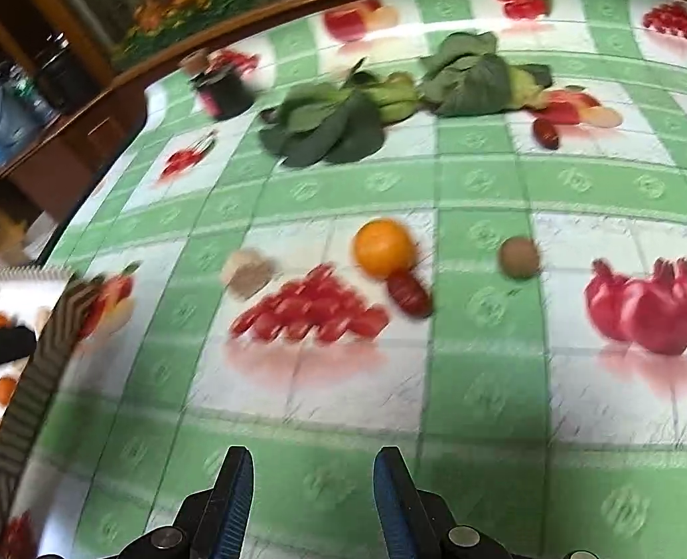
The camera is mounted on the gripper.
[INFO] measured depth of the point at <260, 122> (millimetres): 419
[INFO] lens-to-point at <241, 44> distance (millimetres): 483
[INFO] the point at <523, 250> depth value (millimetres): 195
[INFO] proximity winner the point at <348, 419> vs the point at <375, 39>: point at <348, 419>
